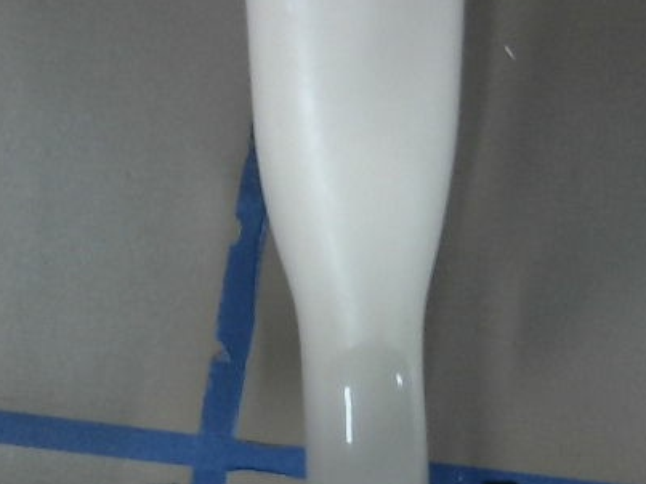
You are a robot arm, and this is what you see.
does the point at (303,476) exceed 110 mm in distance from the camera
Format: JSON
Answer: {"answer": true}
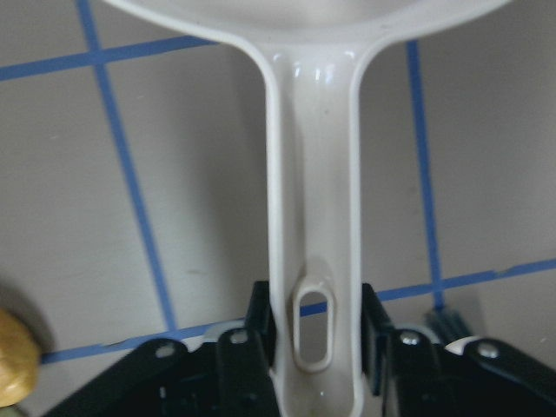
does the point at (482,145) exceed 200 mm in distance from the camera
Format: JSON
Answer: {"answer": true}
